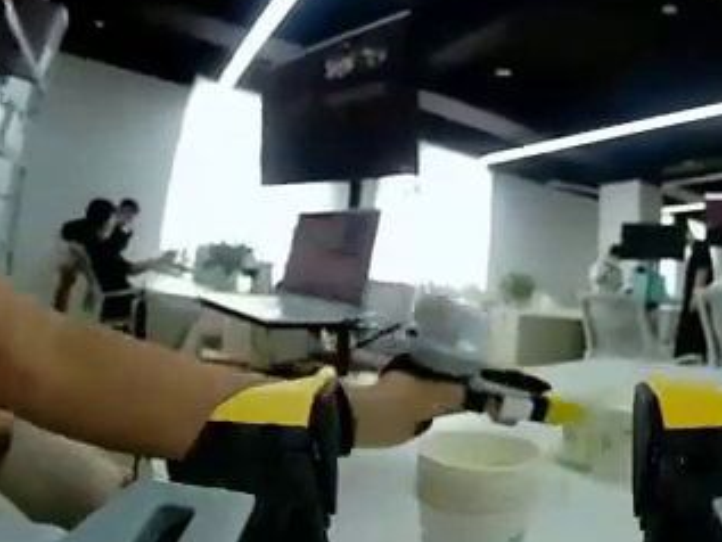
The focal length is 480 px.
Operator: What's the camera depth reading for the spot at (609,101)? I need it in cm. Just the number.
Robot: 378
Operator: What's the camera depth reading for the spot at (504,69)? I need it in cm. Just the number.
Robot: 367
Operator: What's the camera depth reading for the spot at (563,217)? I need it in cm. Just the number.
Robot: 600
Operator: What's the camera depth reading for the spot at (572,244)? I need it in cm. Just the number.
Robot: 600
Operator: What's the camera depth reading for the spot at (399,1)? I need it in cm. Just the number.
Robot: 299
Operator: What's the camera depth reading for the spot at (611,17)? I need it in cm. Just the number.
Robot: 256
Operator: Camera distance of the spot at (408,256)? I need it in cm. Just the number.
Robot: 565
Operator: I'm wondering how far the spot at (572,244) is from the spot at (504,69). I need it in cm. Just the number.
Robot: 317
